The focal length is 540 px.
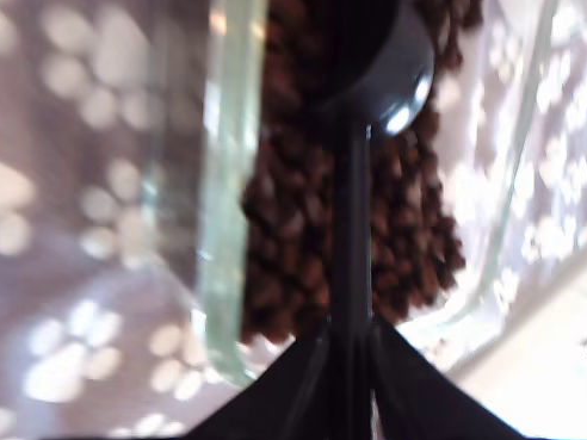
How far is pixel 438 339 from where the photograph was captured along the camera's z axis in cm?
30.2

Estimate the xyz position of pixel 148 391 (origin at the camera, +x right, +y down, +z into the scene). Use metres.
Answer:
(-0.050, 0.059, 0.191)

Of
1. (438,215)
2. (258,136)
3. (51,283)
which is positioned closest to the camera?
(258,136)

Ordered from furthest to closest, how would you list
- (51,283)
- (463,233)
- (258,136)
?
1. (463,233)
2. (51,283)
3. (258,136)

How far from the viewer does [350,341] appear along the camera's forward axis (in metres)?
0.114

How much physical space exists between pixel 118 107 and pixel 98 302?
0.195 ft

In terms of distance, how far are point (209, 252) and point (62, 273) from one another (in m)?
0.063

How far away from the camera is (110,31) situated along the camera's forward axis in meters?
0.150

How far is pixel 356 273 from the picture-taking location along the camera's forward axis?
0.125 meters

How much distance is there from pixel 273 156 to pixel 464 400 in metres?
0.080

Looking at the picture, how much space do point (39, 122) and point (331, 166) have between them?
0.078 metres

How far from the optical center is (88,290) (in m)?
0.168

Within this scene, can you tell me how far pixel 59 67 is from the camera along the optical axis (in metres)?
0.145

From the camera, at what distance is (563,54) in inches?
11.86

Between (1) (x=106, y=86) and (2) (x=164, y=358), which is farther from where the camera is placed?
(2) (x=164, y=358)

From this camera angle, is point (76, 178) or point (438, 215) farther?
point (438, 215)

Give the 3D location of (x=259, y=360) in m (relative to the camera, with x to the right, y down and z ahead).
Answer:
(-0.013, 0.056, 0.218)

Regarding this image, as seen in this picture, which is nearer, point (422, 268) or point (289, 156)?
point (289, 156)

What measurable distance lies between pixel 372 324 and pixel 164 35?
102 mm

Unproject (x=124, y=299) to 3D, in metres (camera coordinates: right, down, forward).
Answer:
(-0.053, 0.025, 0.176)

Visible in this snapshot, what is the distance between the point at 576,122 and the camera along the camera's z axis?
338 mm

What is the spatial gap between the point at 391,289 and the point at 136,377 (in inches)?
3.57

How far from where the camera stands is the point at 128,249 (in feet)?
0.564
